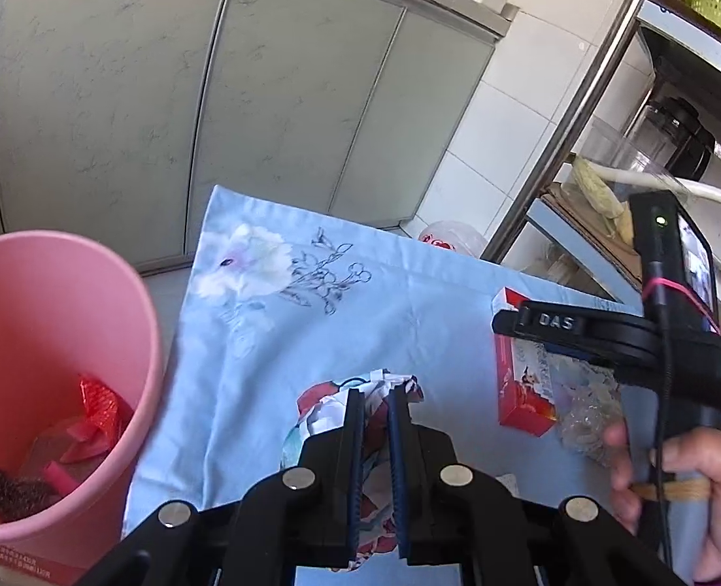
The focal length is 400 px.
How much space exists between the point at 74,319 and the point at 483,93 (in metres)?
1.12

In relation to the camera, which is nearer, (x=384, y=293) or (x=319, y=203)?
(x=384, y=293)

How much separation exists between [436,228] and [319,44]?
0.61 m

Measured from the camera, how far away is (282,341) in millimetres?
254

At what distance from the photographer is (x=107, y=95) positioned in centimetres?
50.8

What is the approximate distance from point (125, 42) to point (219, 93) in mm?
214

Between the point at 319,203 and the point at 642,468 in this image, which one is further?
the point at 319,203

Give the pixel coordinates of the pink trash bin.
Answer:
[15, 379]

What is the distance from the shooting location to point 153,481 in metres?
0.16

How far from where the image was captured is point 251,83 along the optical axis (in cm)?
66.7

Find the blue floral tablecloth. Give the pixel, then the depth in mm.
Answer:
(276, 327), 257 mm

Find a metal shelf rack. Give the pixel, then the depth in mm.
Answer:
(590, 92), 484 mm

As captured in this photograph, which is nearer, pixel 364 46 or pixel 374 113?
pixel 364 46

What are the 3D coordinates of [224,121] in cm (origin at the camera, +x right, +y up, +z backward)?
(-26.1, 32.7, -69.4)

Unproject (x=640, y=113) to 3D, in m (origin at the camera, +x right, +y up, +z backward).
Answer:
(0.579, 0.380, -0.635)

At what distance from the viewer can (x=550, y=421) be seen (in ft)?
0.85

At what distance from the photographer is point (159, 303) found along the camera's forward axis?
2.581ft

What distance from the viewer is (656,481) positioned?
0.457 feet

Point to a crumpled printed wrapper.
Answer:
(329, 412)

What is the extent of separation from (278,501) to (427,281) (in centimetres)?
29.8

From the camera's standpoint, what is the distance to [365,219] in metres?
1.20
